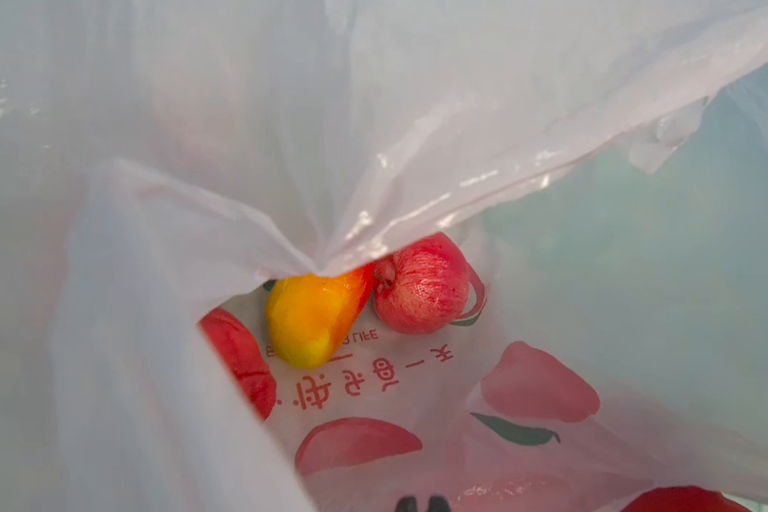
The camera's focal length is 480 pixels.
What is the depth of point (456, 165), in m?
0.086
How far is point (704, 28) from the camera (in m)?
0.098
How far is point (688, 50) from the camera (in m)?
0.097
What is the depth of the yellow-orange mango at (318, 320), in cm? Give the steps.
Real size ≈ 4.8 cm
Opposite edges: (268, 328), (359, 315)
Size in pixels = sqrt((359 - 268)^2 + (328 - 315)^2) = 92 px
Distance from the camera = focal length * real size / size in pixels = 480 * 4.8 / 92 = 25.0 cm
